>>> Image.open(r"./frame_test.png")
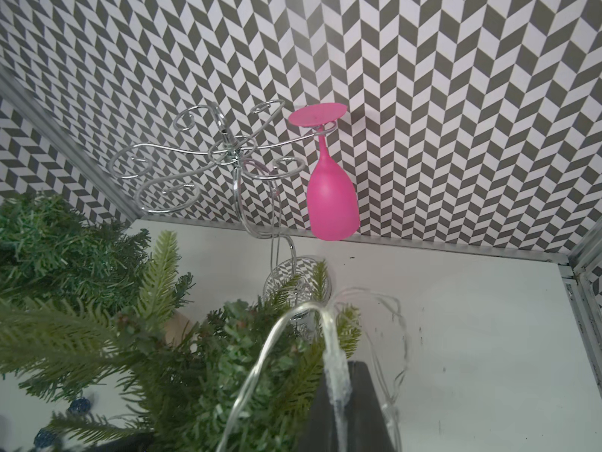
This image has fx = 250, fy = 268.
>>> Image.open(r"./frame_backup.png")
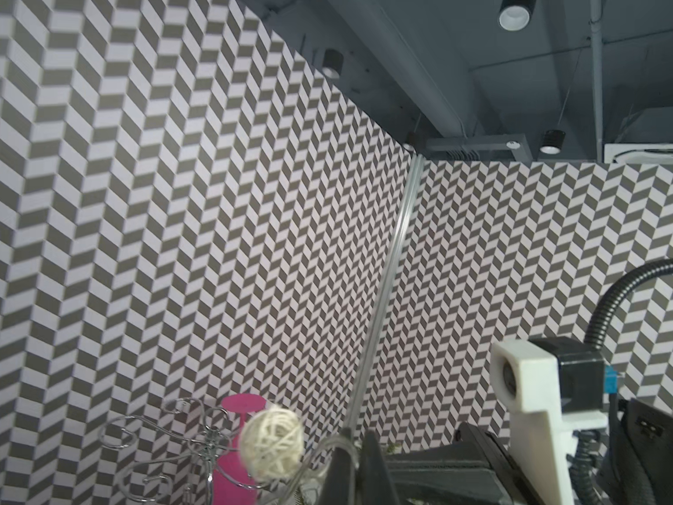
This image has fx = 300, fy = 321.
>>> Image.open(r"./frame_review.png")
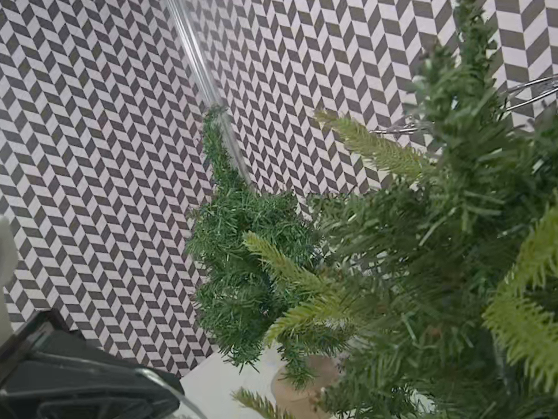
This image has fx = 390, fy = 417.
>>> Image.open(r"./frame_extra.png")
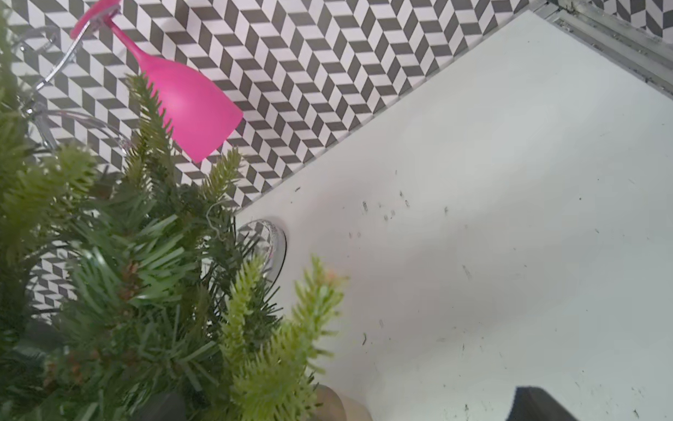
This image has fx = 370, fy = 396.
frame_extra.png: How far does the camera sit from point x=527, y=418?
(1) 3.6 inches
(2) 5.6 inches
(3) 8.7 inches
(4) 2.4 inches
(1) 3.6 inches
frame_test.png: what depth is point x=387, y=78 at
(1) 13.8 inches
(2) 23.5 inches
(1) 13.8 inches
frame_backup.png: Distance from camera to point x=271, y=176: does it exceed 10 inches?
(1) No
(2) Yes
(2) Yes
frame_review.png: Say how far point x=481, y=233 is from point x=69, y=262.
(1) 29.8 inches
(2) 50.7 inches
(1) 29.8 inches
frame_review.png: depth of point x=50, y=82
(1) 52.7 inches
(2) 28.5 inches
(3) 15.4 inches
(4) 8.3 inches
(2) 28.5 inches
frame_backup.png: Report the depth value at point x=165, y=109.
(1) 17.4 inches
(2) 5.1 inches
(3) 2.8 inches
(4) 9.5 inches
(1) 17.4 inches
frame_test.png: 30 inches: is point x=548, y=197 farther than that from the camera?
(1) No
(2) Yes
(1) No
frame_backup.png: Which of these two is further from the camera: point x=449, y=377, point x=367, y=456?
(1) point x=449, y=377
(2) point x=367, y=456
(1) point x=449, y=377
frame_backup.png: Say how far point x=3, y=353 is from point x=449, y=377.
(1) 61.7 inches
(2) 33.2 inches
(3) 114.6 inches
(2) 33.2 inches
